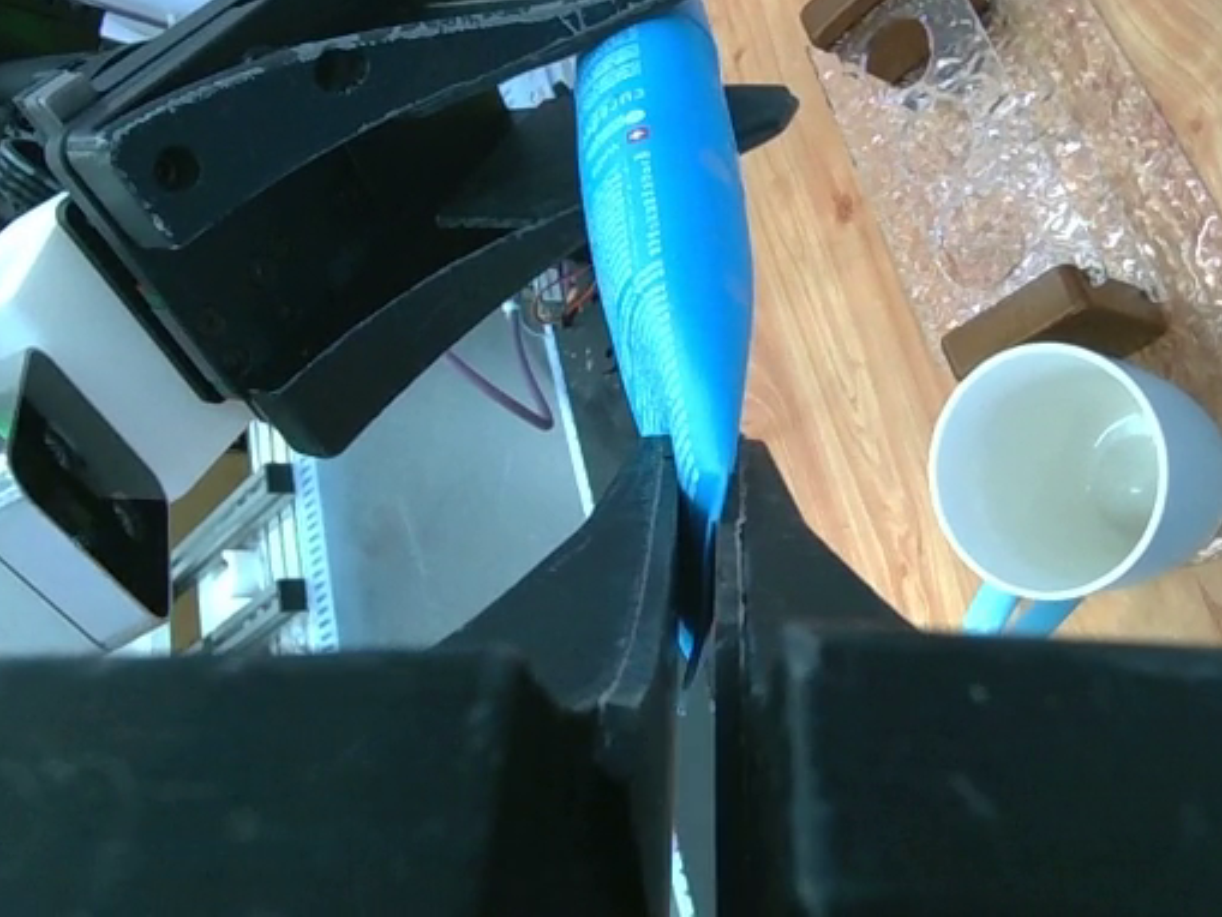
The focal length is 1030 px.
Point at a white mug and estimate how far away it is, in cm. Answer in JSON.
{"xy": [1079, 459], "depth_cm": 40.3}
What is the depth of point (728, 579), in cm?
9.3
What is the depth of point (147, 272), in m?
0.179
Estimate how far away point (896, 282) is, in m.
0.514
